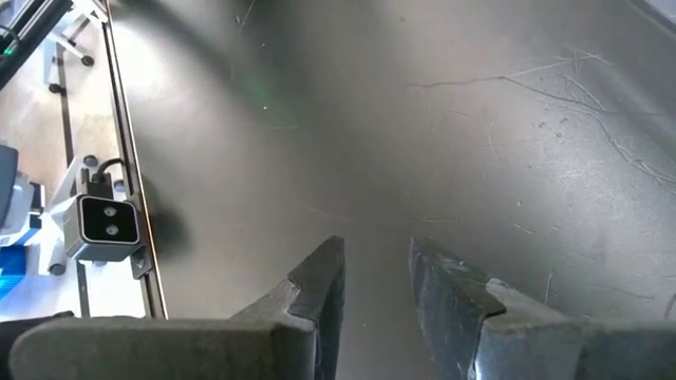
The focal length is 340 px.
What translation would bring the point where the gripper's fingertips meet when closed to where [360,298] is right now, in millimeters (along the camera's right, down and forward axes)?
(0, 42, 89)

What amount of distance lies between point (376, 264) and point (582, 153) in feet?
0.39

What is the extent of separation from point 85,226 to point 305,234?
0.17 meters

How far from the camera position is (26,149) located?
2.34m

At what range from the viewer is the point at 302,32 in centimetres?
26.9

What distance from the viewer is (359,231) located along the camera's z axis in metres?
0.21

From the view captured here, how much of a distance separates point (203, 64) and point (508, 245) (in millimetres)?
298

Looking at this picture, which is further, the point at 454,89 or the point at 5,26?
the point at 5,26

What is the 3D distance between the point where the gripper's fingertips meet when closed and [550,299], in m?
0.10

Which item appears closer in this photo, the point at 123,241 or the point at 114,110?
the point at 123,241

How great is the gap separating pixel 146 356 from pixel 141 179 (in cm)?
33.3

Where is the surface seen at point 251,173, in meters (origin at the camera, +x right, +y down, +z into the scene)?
(-0.069, -0.015, 0.259)

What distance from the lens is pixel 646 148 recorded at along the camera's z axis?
153 millimetres

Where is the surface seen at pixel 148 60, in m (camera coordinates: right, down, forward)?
(-0.209, -0.143, 0.365)

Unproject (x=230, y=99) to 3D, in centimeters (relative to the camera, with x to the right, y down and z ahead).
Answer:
(-9.5, -8.0, 29.0)

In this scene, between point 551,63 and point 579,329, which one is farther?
point 551,63

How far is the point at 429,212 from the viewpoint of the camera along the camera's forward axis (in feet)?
0.63

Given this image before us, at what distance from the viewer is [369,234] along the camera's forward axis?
0.673 feet

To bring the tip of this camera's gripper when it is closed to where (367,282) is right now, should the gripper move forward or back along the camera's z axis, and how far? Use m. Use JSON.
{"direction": "forward", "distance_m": 0.090}

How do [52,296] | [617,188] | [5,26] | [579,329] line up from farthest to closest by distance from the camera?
[52,296] > [5,26] > [617,188] > [579,329]

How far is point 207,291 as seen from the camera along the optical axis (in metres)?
0.25

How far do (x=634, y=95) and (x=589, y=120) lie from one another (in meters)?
0.02

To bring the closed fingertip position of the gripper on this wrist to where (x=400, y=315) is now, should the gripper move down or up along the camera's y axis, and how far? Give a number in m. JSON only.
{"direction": "down", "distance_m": 0.047}

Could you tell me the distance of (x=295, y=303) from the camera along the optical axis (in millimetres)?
64

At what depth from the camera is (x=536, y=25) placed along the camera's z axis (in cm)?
18.8

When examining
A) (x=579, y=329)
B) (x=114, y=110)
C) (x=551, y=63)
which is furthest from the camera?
(x=114, y=110)

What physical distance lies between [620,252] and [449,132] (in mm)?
98
